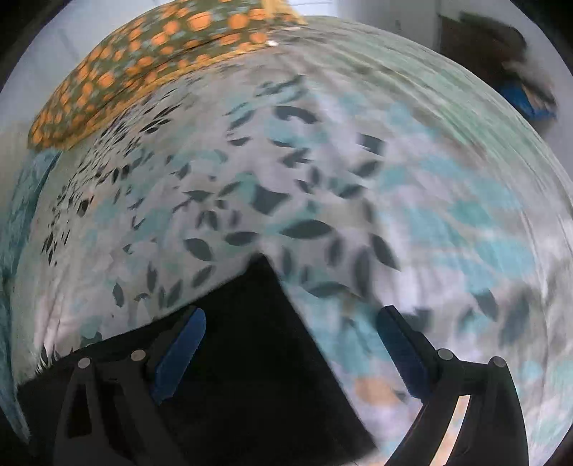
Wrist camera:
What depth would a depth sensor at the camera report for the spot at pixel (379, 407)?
10.3 centimeters
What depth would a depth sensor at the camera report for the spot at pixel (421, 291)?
12.6 centimeters
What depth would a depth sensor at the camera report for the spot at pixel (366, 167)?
17.4 centimeters
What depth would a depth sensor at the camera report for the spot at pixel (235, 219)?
17.4 centimeters
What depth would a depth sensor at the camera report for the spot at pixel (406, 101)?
20.6 centimeters
